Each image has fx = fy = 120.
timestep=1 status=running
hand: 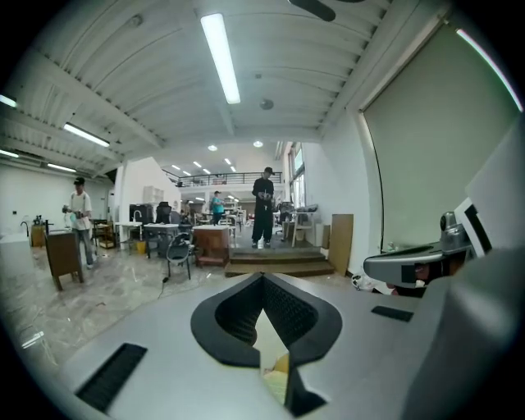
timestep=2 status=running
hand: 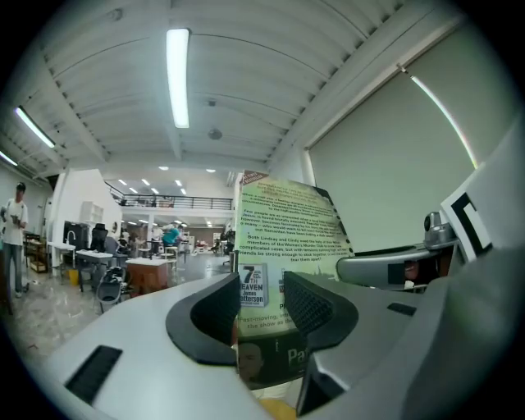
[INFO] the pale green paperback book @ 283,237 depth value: 12 cm.
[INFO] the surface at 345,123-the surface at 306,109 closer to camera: The surface at 345,123.
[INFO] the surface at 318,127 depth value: 149 cm.
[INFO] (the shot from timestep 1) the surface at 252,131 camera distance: 237 cm.
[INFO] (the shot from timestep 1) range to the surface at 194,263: 227 cm.
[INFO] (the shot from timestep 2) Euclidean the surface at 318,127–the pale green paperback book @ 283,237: 199 cm.
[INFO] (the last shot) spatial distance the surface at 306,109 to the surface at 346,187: 123 cm.
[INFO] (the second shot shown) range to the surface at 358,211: 116 cm.
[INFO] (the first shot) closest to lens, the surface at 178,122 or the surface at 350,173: The surface at 350,173.
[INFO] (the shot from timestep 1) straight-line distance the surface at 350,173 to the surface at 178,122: 328 cm.
